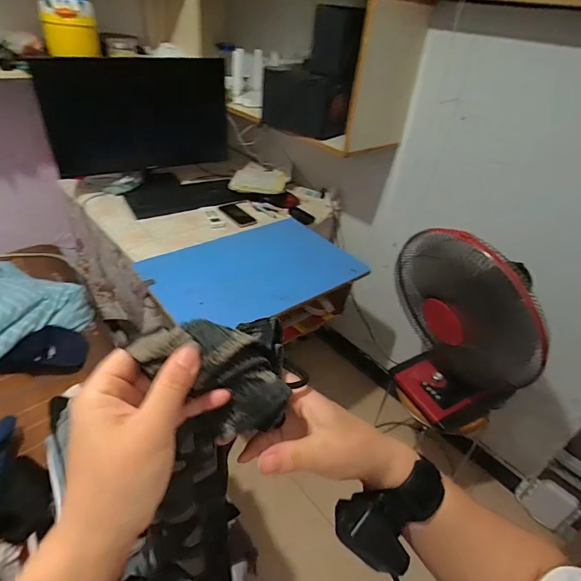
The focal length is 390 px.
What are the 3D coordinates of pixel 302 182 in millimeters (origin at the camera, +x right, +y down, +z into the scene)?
(55, -488, 1784)

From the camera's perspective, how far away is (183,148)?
5.236 ft

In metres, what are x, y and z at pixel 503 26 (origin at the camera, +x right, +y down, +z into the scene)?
(0.522, -0.647, 0.965)

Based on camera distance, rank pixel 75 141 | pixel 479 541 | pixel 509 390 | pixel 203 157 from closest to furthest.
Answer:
1. pixel 479 541
2. pixel 509 390
3. pixel 75 141
4. pixel 203 157

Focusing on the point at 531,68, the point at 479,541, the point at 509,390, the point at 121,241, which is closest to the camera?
the point at 479,541

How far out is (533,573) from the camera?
0.312 m

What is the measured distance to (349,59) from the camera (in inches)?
45.15

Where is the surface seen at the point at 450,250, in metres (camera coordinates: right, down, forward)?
(0.386, -0.095, 0.946)

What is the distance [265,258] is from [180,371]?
3.533 ft

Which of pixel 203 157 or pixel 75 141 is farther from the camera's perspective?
pixel 203 157

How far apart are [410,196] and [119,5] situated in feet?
4.435

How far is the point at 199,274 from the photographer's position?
119.6cm

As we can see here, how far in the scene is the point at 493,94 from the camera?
1092mm

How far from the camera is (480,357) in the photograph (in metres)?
1.103

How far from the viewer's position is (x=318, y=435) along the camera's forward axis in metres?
0.295

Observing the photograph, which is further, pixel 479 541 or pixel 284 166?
pixel 284 166

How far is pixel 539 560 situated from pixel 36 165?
2.018 m

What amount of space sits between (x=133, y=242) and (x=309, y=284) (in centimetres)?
59.6

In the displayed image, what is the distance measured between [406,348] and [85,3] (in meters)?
1.705

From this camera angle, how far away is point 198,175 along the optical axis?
1669 millimetres

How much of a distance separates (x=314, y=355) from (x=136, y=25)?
1.673 meters

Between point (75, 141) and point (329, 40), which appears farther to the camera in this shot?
point (75, 141)

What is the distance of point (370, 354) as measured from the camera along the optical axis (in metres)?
1.805
